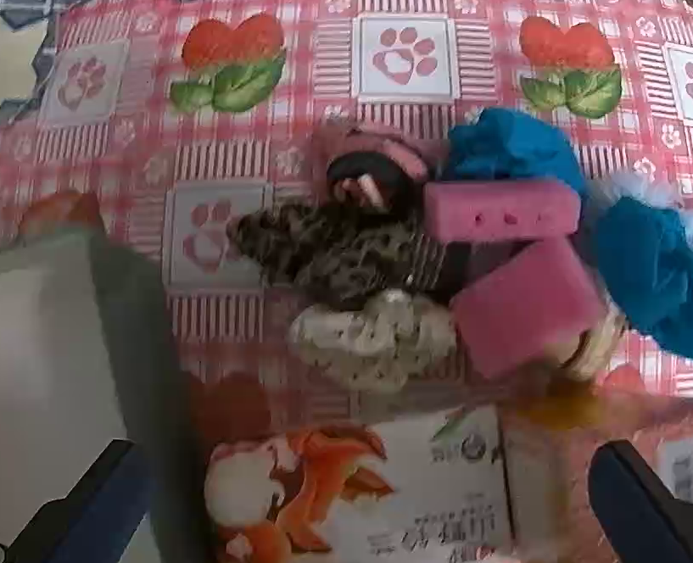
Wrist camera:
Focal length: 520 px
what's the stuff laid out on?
A pink and white checked tablecloth with strawberry and paw prints.
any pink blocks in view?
Yes, two of them.
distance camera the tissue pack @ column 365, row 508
23.7 cm
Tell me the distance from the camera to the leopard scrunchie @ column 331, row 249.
25.8 cm
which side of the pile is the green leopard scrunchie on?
The leopard-print scrunchie is brown and black, not green, and it's on the left side of the pile.
